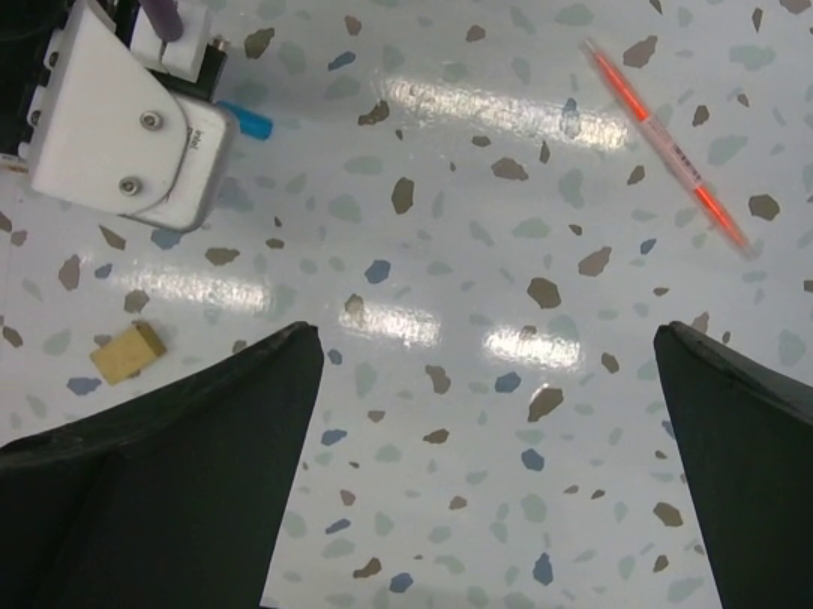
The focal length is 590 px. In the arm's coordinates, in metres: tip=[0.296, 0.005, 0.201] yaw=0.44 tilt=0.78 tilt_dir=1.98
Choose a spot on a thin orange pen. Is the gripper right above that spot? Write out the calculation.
Thin orange pen: pixel (654, 132)
Spot straight below the gripper: (481, 257)
Offset right in the image ≈ 0.095 m
Offset up in the image ≈ 0.070 m
Image right, in the arm's axes = (cos(yaw), sin(yaw)) = (cos(0.44), sin(0.44)) = (0.905, 0.426)
Image up, in the arm's axes = (-sin(yaw), cos(yaw)) = (-0.426, 0.905)
Move = offset right * image right + offset up * image up = 0.095 * (0.905, 0.426) + 0.070 * (-0.426, 0.905) = (0.056, 0.104) m
New position = tip + move = (0.296, 0.005) + (0.056, 0.104) = (0.352, 0.109) m
Length of the move = sqrt(0.056^2 + 0.104^2) = 0.118 m
Lined up (within 0.02 m)? 0.118 >= 0.02, so no
